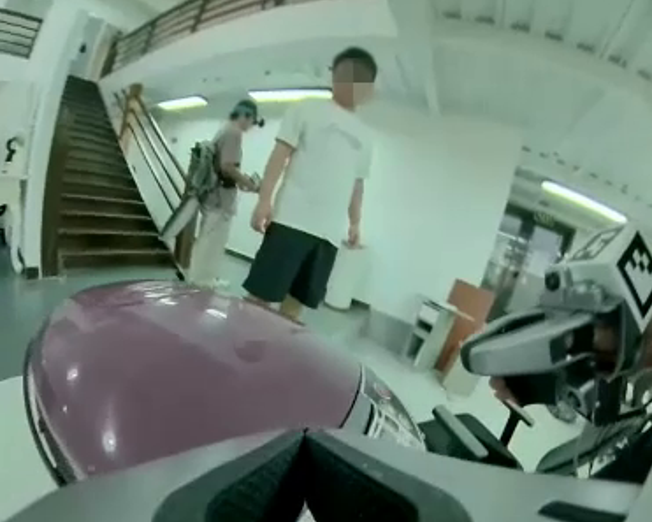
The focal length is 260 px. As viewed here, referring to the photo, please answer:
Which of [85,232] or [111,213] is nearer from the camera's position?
[85,232]

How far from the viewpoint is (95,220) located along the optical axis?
2.160 metres

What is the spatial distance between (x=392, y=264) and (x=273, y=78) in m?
2.858

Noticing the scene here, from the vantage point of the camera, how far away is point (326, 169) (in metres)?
1.218

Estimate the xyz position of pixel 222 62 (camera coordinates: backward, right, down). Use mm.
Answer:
(-2674, -1142, -2384)

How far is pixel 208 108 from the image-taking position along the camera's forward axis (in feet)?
13.458

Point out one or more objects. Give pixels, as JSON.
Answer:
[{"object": "cooker", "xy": [190, 371]}]

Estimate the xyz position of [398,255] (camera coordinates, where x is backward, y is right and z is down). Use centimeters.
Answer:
(-303.6, 82.7, -6.9)

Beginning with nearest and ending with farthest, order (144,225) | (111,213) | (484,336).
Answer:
(484,336) < (111,213) < (144,225)

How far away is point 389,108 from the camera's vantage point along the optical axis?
9.980 feet

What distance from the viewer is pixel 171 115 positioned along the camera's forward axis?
447.0cm

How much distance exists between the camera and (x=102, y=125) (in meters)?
3.165

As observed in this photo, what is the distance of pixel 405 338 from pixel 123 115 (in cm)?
506.2

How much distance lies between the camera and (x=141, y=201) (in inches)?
114.18

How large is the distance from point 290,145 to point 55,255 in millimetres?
1962

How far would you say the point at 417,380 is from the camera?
230.6cm

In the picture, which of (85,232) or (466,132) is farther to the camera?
(466,132)

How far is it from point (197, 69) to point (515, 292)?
6403mm
